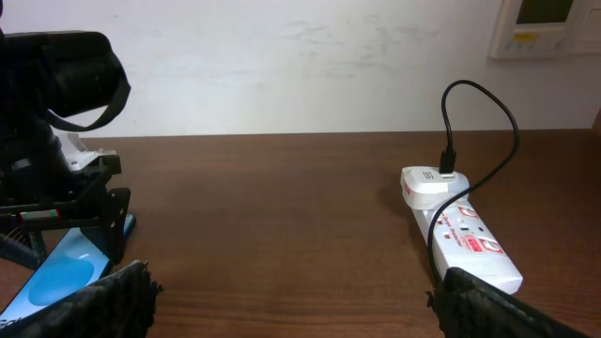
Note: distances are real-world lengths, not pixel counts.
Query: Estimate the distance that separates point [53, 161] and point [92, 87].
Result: 7.2 cm
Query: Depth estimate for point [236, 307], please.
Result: 27.9 cm
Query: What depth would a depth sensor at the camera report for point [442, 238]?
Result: 31.2 cm
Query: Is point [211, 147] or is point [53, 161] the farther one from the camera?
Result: point [211, 147]
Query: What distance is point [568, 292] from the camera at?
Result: 28.2 cm
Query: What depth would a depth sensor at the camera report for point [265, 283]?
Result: 30.2 cm
